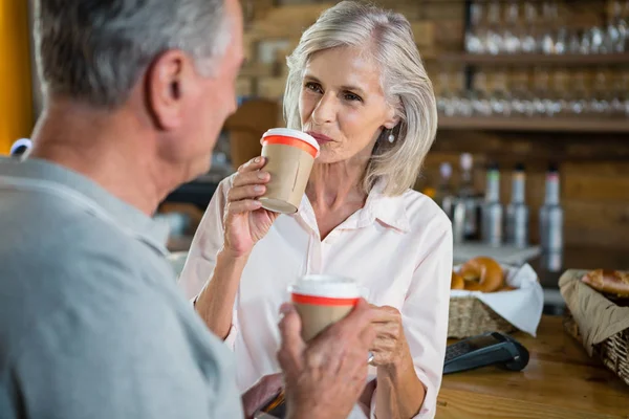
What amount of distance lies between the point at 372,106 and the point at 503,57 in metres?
2.71

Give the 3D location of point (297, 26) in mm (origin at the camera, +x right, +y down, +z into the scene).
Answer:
(-119, -1253, 5172)

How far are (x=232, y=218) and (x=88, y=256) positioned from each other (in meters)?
0.84

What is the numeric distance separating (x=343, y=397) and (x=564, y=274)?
128 centimetres

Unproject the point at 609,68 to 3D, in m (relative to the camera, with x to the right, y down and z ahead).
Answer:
(1.71, -0.82, 4.38)

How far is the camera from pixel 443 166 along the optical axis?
4.52 m

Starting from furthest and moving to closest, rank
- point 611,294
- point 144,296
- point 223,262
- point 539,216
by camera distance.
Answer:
1. point 539,216
2. point 611,294
3. point 223,262
4. point 144,296

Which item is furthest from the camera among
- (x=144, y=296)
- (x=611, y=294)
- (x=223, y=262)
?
(x=611, y=294)

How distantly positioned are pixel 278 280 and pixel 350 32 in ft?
2.05

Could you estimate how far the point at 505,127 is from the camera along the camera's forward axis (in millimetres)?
4348

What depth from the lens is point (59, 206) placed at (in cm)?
80

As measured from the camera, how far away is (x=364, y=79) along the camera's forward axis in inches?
72.2

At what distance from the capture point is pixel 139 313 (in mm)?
767

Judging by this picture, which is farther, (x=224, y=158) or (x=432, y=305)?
(x=224, y=158)

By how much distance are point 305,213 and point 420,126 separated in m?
0.39

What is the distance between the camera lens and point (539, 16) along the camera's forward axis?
439 cm

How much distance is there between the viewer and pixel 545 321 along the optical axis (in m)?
2.32

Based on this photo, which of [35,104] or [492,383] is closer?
[492,383]

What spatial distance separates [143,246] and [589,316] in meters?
1.37

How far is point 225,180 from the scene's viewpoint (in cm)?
188

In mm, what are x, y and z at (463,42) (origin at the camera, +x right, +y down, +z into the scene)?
(943, -1056, 4766)

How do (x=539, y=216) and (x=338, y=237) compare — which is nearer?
(x=338, y=237)

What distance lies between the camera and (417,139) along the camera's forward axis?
1983 mm
